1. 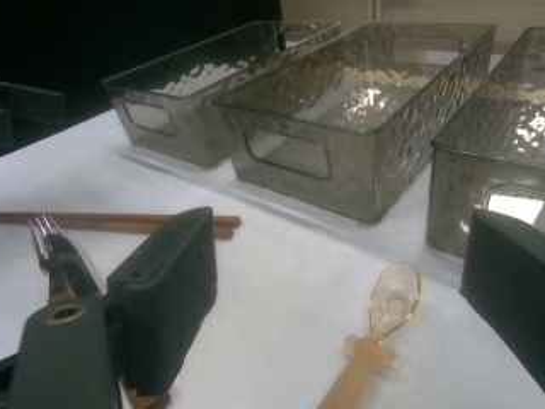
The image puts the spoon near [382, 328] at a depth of 202 millimetres.
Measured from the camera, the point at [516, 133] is 327 millimetres away.
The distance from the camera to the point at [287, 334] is 212 millimetres.
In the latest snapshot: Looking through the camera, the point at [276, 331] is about 215 millimetres away.
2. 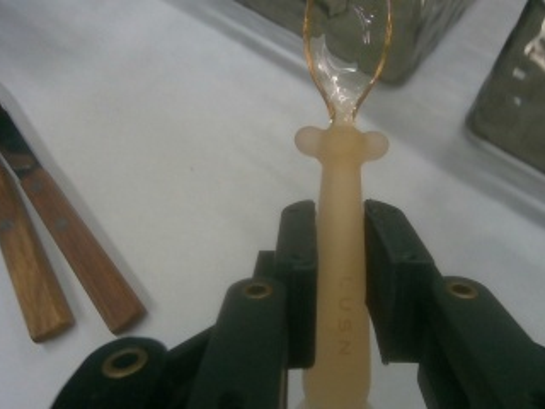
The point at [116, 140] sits 215 millimetres from the camera.
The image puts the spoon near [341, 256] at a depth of 81 millimetres.
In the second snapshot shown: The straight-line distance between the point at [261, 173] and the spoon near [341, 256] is 116 millimetres.
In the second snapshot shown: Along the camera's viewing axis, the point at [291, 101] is 205 millimetres out.
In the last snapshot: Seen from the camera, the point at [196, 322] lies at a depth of 171 millimetres.
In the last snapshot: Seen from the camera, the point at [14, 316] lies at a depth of 187 millimetres.
